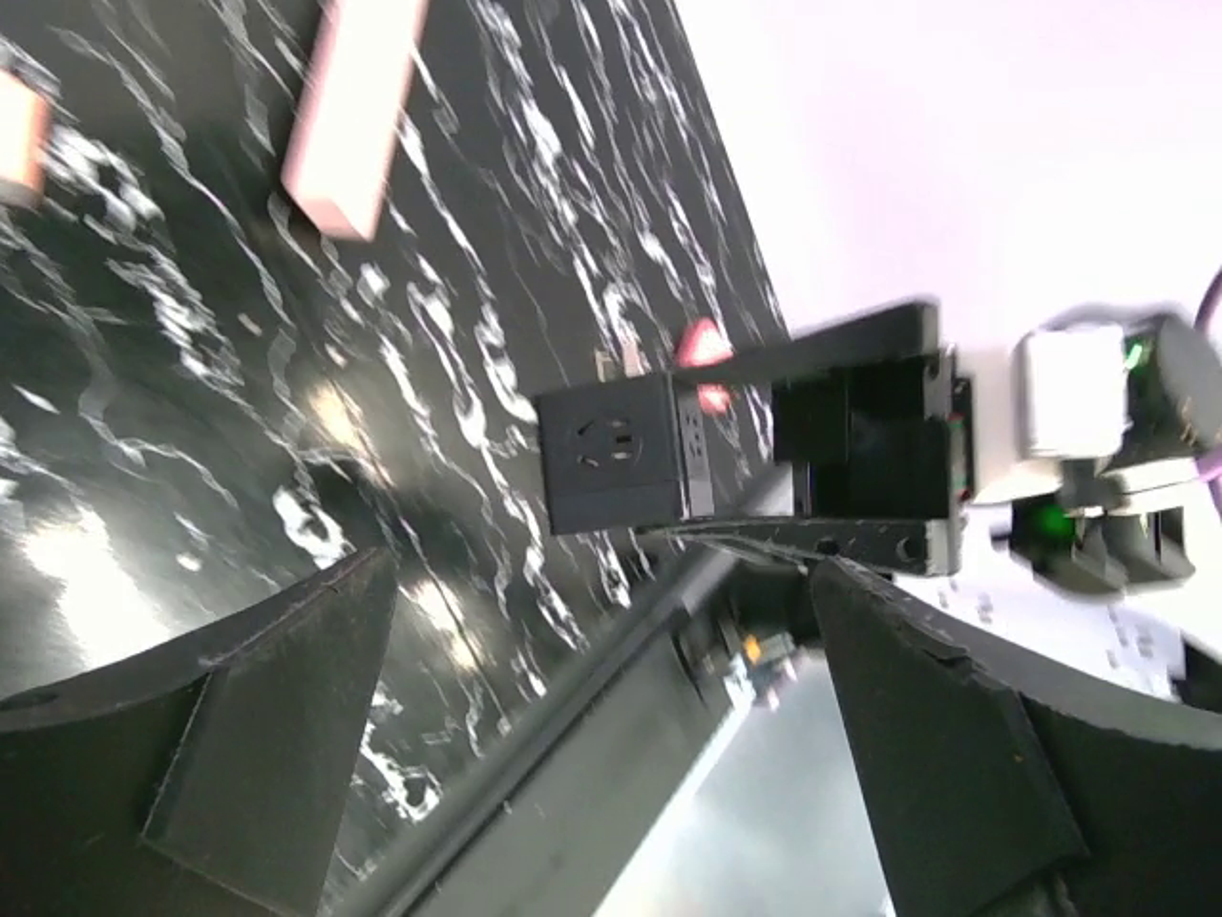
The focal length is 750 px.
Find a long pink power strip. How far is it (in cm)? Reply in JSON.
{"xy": [340, 144], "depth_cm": 40.3}
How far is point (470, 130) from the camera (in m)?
0.52
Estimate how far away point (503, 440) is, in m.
0.51
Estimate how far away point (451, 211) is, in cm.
49.8
